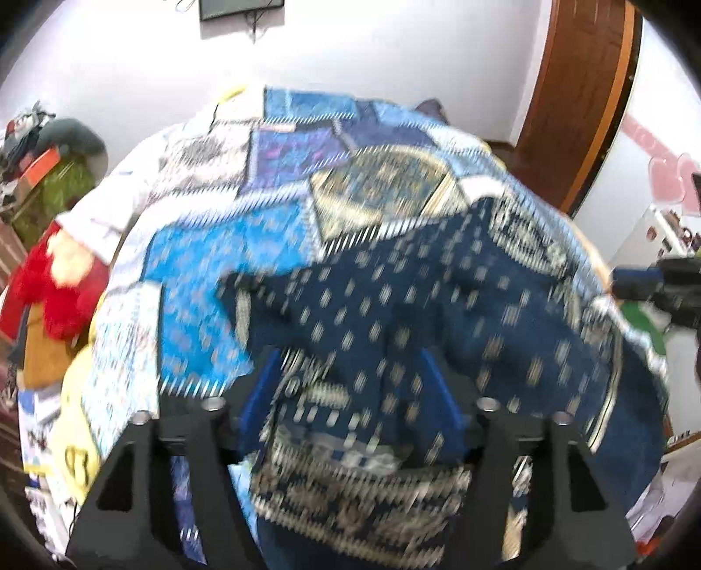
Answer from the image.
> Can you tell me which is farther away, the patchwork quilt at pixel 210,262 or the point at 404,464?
patchwork quilt at pixel 210,262
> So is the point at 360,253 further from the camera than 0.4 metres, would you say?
no
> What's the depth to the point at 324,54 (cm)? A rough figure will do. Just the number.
104
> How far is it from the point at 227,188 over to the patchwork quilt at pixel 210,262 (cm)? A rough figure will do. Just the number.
17
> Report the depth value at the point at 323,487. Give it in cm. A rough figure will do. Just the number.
18
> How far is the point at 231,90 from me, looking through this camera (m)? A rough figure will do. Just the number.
1.03
